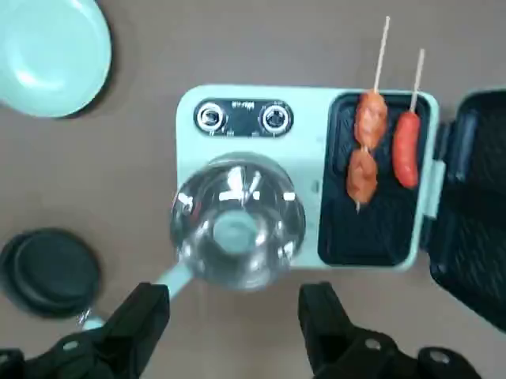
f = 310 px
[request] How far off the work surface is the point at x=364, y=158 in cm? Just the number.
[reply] 7.1
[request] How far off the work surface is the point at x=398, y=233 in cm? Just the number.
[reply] 4.9
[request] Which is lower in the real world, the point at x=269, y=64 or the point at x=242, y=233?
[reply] point at x=269, y=64
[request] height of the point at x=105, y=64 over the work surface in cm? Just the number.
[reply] 2.0
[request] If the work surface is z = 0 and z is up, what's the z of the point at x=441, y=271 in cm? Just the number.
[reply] 9.6
